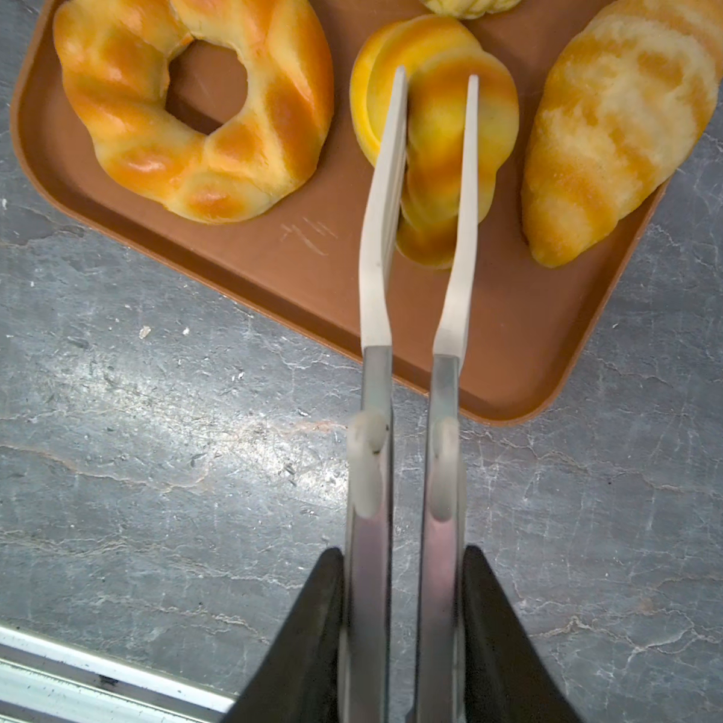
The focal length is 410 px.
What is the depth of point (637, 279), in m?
0.217
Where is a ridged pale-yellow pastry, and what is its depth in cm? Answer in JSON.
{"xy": [632, 81], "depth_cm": 15.6}
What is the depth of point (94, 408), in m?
0.198
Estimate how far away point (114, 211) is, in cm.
18.5
